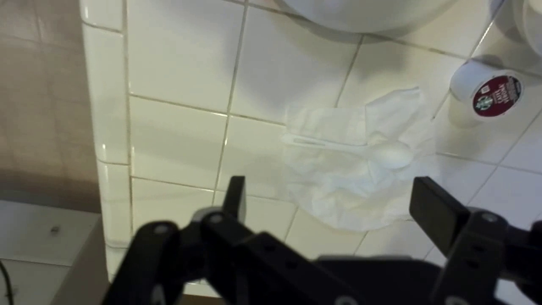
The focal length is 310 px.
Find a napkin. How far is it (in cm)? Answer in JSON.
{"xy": [360, 199], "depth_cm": 40.7}
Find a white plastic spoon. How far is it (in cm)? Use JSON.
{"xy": [391, 155], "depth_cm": 36.4}
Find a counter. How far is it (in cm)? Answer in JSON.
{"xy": [178, 144], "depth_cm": 35.4}
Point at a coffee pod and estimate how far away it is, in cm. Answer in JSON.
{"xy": [479, 86], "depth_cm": 28.4}
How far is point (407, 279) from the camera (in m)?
0.088
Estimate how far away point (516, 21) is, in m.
0.265
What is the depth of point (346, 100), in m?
0.328
